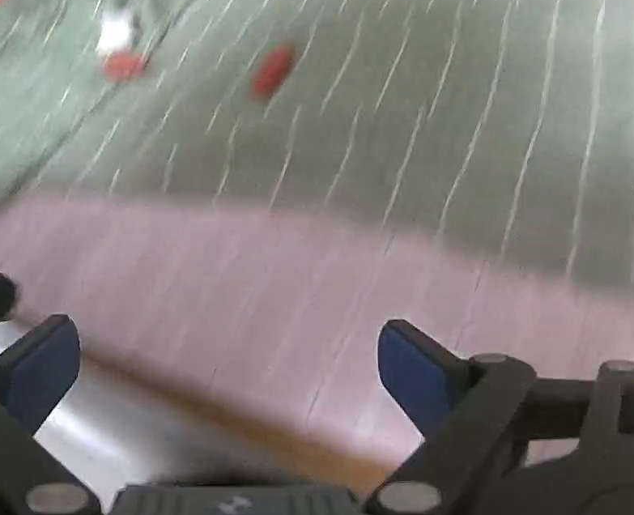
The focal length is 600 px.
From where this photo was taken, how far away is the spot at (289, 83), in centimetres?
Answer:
I'd say 34.1 cm.
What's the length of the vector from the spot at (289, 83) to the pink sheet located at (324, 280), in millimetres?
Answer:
Somewhere around 141 mm.
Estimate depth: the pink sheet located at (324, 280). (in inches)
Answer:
10.1 in or so.
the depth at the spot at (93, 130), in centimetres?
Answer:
It's about 34.6 cm away.
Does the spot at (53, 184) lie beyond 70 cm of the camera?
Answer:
No
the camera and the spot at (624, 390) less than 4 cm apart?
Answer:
No
